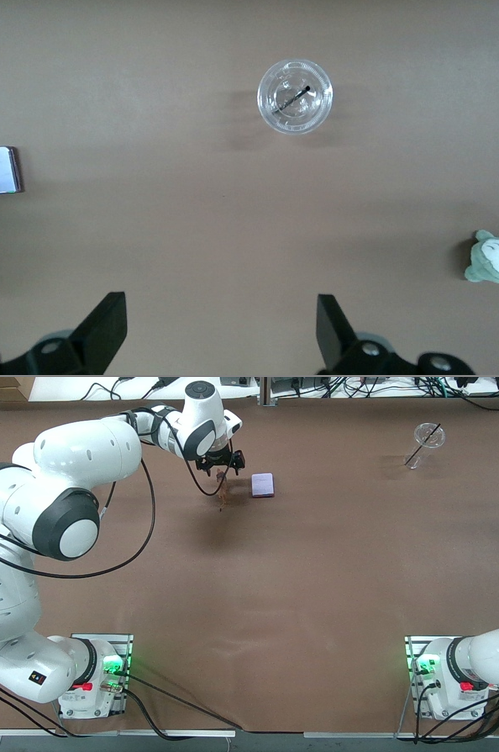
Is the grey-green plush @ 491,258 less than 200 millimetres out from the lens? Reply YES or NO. NO
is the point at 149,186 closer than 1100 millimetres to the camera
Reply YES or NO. YES
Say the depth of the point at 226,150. approximately 581 millimetres
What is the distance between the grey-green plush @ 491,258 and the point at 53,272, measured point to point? approximately 791 millimetres
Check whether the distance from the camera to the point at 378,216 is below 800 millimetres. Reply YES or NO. YES
